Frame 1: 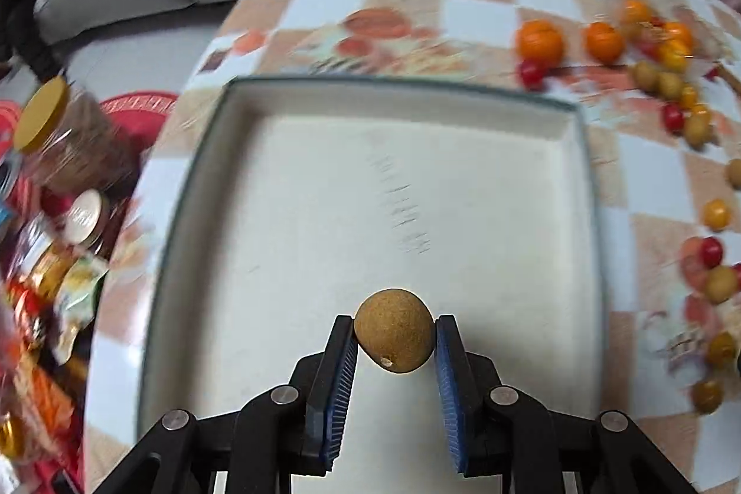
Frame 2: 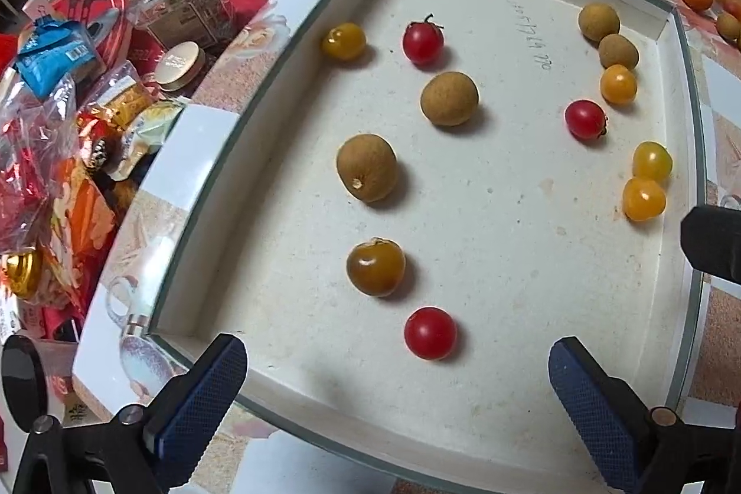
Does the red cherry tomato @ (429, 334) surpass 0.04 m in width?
No.
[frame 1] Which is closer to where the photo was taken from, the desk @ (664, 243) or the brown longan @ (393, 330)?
The brown longan.
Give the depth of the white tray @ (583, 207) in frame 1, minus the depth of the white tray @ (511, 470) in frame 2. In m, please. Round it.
0.05 m.
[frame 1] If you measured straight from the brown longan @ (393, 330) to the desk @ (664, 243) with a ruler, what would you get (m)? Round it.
0.19 m.
